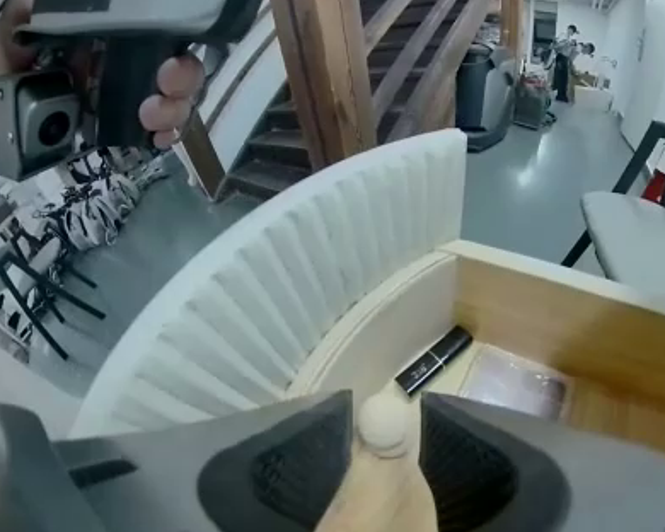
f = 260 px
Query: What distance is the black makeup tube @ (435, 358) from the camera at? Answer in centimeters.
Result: About 19.2 cm
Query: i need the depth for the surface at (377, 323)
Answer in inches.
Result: About 5.8 in
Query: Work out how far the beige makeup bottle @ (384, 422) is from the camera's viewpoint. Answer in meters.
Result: About 0.174 m
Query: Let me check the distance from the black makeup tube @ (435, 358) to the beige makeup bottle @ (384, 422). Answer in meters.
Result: About 0.065 m
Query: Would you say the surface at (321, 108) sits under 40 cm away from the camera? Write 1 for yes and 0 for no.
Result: 0
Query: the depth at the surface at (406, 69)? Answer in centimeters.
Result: About 76.4 cm
